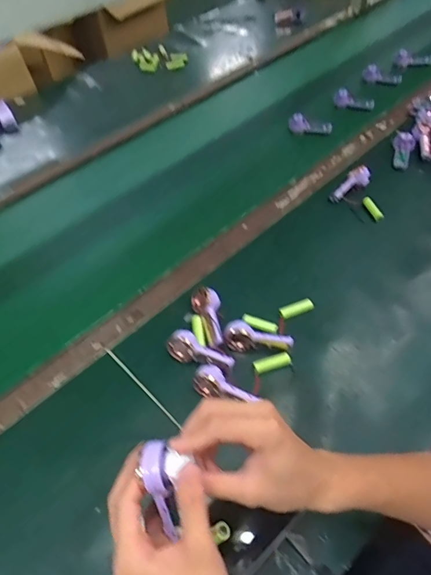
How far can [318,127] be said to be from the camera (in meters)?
0.943

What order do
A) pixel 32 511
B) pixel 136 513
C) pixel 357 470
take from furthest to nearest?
pixel 32 511 > pixel 357 470 > pixel 136 513

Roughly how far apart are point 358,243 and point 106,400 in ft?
1.552

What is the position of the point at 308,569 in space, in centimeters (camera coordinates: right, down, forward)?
(9.7, 29.3, 43.9)

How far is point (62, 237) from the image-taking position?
882 millimetres

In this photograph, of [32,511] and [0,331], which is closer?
[32,511]

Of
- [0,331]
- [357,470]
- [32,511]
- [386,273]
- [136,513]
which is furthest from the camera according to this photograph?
[0,331]

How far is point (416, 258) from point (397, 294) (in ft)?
0.259

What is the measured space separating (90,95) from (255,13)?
0.691 meters

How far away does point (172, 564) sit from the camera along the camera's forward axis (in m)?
0.291

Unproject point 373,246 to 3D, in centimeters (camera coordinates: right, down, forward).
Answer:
(26.5, -6.9, 70.8)

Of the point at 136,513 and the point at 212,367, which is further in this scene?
the point at 212,367

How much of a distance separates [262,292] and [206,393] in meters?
0.192

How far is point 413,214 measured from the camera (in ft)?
2.406

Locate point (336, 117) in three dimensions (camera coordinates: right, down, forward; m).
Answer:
(0.279, -0.391, 0.978)

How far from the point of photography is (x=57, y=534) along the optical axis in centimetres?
47.9

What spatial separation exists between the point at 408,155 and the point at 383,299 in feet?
1.168

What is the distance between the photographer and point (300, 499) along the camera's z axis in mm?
340

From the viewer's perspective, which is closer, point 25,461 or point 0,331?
point 25,461

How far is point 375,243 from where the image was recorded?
0.712 meters

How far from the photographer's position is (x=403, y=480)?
385 mm

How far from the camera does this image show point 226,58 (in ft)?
3.937

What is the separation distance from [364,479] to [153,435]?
0.270m
